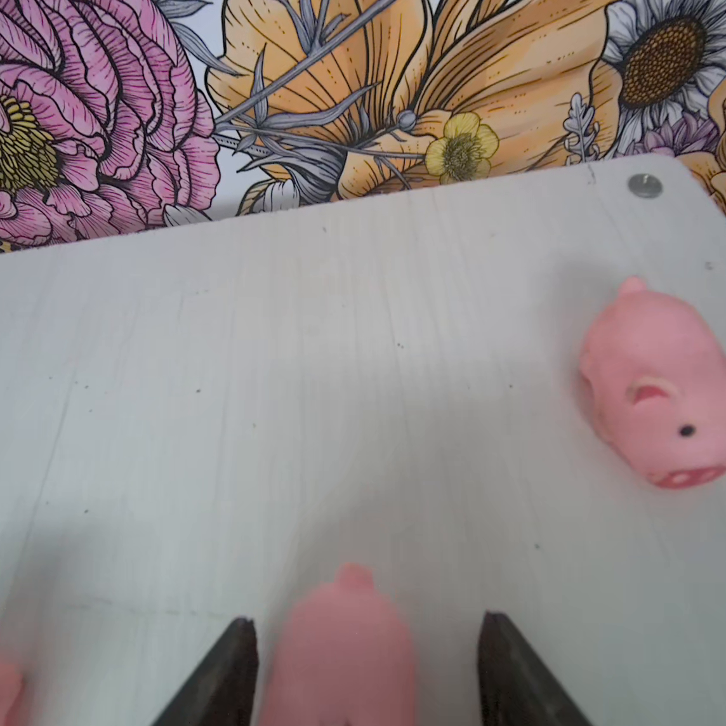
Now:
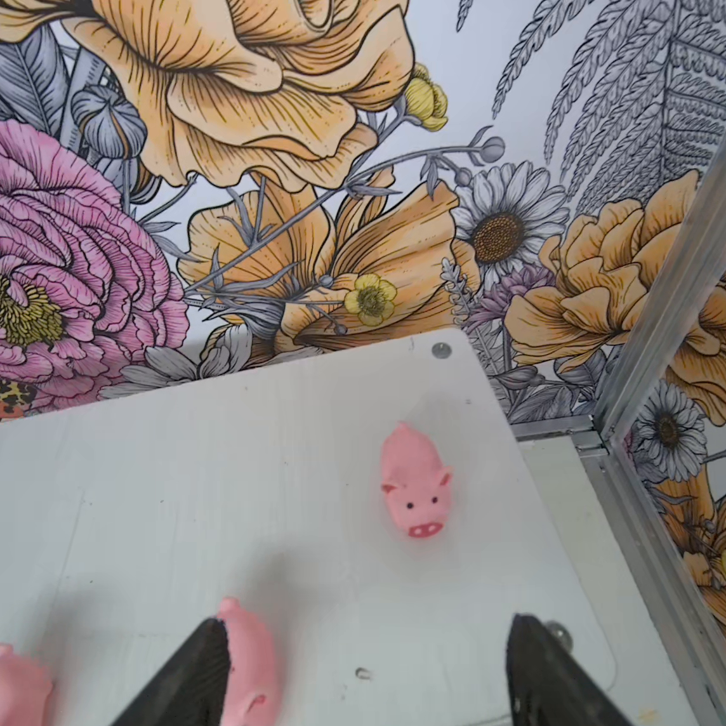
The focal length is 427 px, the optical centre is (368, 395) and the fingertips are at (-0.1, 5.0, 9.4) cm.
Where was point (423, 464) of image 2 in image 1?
[701, 355]
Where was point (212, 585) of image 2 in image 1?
[284, 536]
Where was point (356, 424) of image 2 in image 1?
[512, 291]
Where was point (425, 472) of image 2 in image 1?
[710, 370]
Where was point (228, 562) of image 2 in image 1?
[312, 500]
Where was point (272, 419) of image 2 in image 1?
[370, 275]
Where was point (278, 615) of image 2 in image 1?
[410, 600]
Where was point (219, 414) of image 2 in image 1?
[284, 265]
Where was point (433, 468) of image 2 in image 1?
[720, 363]
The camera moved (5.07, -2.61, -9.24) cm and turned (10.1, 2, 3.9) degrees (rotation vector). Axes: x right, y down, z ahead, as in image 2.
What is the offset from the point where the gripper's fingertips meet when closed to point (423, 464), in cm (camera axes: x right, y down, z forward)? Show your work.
Same point in image 1: (701, 355)
Lens distortion: small
Without the rotation = (701, 355) rotated by (-10.1, -2, -3.9) degrees = (675, 409)
Parallax in x = 675 - 423 = 252 px
Pixels from centre = 675 - 368 = 307 px
Depth = (focal length * move right - pixels from centre * move ahead) / parallax = (427 * 5.07 - 307 * (-9.24)) / 252 = (2164.89 - (-2836.68)) / 252 = 5001.57 / 252 = 19.8 cm
Right of the camera: about 2.6 cm
Down from the camera: about 3.0 cm
From the fingertips = (right, down, depth) - fingertips = (2.6, 3.0, 19.8) - (-0.1, 5.0, 9.4) = (2.7, -2.0, 10.4) cm
Would closing now pinch that exact spot? no
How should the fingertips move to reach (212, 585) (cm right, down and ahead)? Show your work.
Same point in image 1: (284, 536)
Lens distortion: small
Without the rotation = (284, 536) rotated by (-10.1, -2, -3.9) degrees = (274, 634)
Parallax in x = 274 - 212 = 62 px
Pixels from centre = 274 - 368 = -94 px
Depth = (focal length * move right - pixels from centre * move ahead) / parallax = (427 * 5.07 - (-94) * (-9.24)) / 62 = (2164.89 - 868.56) / 62 = 1296.33 / 62 = 20.9 cm
Right of the camera: about -7.6 cm
Down from the camera: about 8.6 cm
From the fingertips = (right, down, depth) - fingertips = (-7.6, 8.6, 20.9) - (-0.1, 5.0, 9.4) = (-7.5, 3.6, 11.5) cm
Would closing now pinch that exact spot? no
